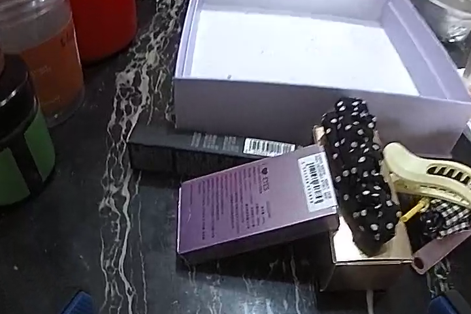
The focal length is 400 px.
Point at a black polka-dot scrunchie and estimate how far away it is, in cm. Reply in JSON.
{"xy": [369, 207], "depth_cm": 19.3}
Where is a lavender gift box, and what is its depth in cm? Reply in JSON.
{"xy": [300, 19], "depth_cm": 42.2}
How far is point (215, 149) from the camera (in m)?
0.251
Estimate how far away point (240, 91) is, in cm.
25.2
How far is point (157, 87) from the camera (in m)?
0.327
